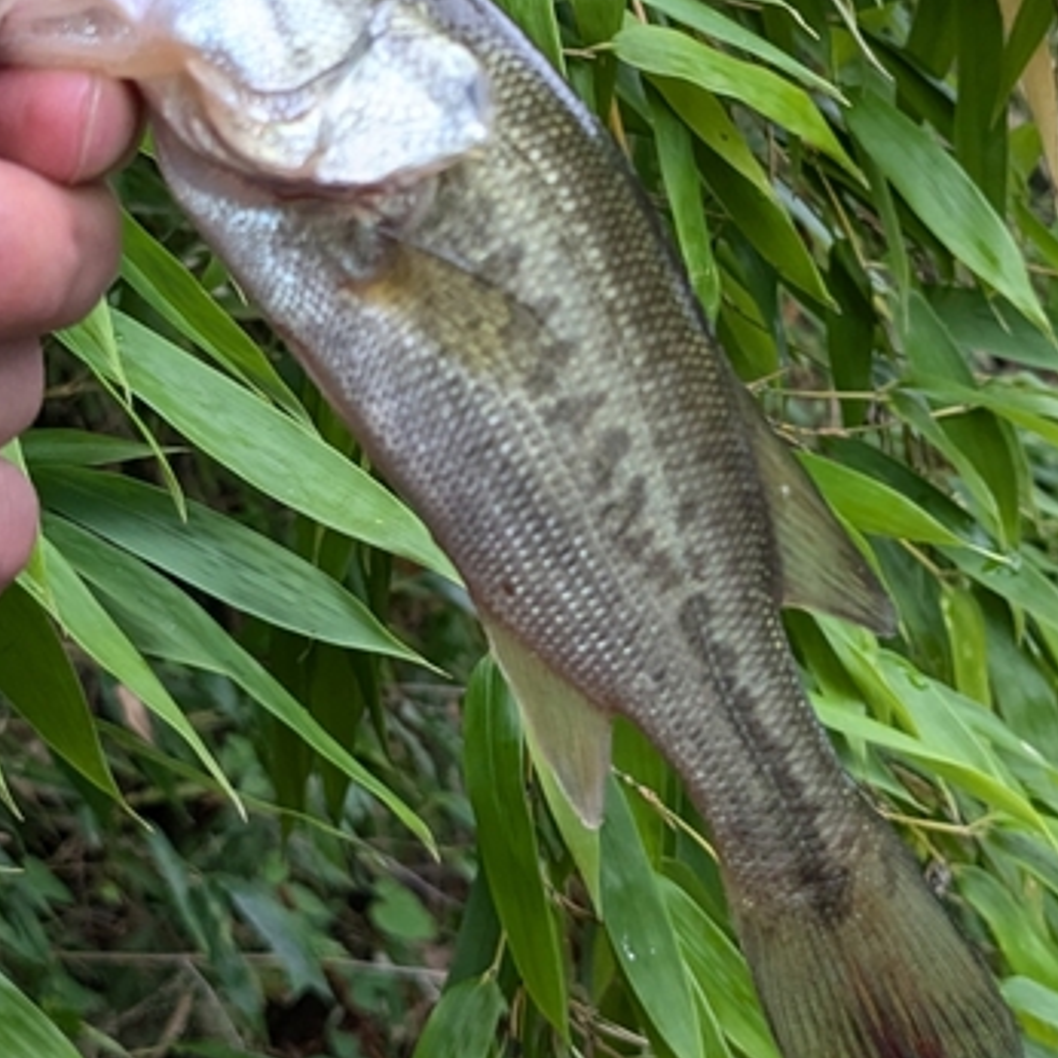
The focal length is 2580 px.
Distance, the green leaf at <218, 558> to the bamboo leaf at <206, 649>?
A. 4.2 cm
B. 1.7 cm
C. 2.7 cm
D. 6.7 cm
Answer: B. 1.7 cm
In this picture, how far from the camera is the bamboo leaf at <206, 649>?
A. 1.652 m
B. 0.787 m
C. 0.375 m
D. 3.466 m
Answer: C. 0.375 m
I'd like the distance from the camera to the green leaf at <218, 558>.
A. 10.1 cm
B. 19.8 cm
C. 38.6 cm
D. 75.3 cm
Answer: C. 38.6 cm
